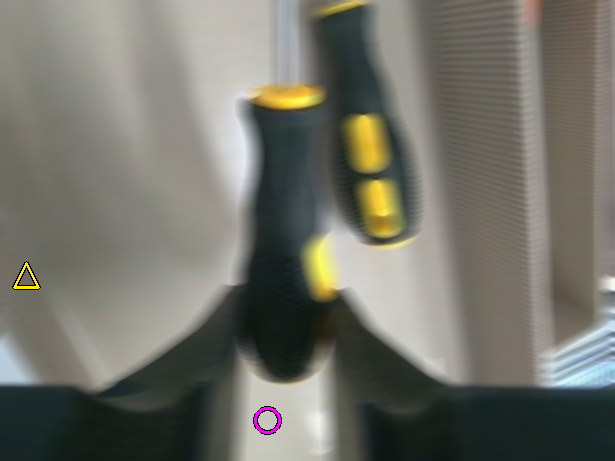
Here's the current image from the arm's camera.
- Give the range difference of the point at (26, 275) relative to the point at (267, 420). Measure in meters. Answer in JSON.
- {"answer_m": -0.066}
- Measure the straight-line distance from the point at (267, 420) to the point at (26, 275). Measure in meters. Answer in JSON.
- {"answer_m": 0.115}
